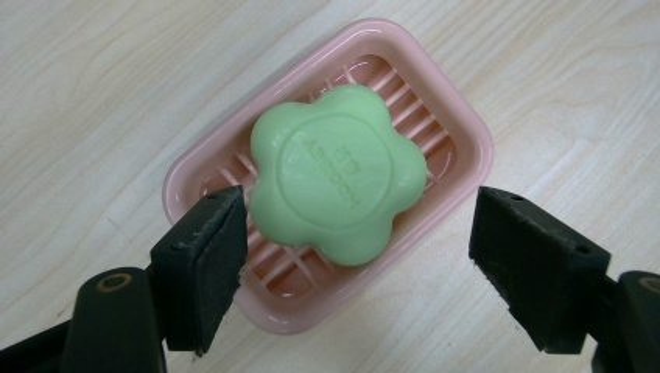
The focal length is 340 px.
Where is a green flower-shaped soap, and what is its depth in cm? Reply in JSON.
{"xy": [338, 171], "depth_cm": 11.3}
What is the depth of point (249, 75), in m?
0.17
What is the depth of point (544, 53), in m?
0.17
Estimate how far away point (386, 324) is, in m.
0.16
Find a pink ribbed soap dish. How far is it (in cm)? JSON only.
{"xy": [459, 123], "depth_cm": 13.8}
